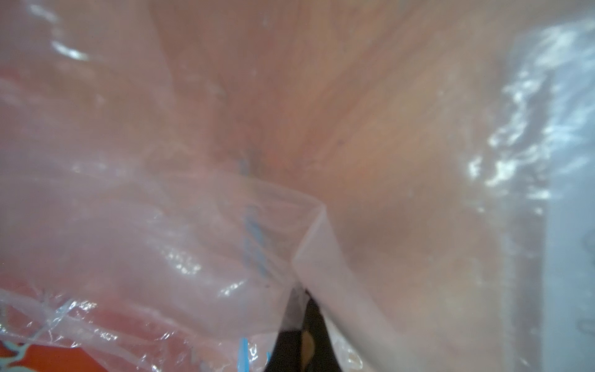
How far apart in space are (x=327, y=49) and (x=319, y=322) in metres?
0.087

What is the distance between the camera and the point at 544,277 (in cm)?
6.2

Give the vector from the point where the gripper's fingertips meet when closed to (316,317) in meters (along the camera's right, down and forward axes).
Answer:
(0.006, -0.004, -0.020)

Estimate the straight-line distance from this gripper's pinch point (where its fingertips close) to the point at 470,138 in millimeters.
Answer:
86

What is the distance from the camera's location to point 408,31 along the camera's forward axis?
5.7 centimetres

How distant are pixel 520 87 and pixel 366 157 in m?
0.041

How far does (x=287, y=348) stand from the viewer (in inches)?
2.47

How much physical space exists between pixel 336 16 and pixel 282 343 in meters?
0.096

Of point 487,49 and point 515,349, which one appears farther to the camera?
point 515,349

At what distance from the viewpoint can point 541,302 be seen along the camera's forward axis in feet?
0.211

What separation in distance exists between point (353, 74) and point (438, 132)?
31 mm

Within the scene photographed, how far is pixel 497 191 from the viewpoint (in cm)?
6.0

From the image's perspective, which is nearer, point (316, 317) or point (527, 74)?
point (527, 74)

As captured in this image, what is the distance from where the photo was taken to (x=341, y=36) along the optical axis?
6.5 cm

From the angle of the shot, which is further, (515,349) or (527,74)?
(515,349)

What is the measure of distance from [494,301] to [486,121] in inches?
2.33

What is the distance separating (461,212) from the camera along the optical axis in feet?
0.219

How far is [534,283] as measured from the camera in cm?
6.4

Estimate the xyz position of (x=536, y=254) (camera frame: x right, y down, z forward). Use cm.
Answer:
(6.9, 2.1, 6.1)

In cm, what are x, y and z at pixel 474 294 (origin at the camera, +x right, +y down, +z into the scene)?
(6.2, 3.8, 7.5)

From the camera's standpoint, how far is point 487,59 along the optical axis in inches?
2.02

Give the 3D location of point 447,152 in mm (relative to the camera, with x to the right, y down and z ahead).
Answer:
(44, -8, 63)
